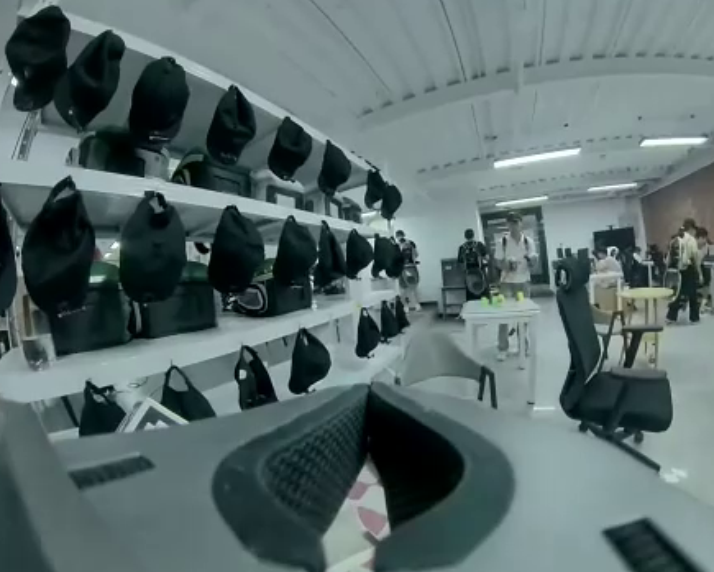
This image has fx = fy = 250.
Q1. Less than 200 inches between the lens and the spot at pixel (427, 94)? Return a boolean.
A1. True

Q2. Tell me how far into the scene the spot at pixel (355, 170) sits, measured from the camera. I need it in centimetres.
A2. About 144.5 centimetres

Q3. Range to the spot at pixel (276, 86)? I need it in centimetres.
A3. About 174.9 centimetres

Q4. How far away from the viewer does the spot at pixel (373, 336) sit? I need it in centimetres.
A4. About 127.5 centimetres

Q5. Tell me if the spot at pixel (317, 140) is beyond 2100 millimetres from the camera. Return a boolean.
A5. False

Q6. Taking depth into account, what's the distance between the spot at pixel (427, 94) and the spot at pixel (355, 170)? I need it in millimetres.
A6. About 1410 millimetres

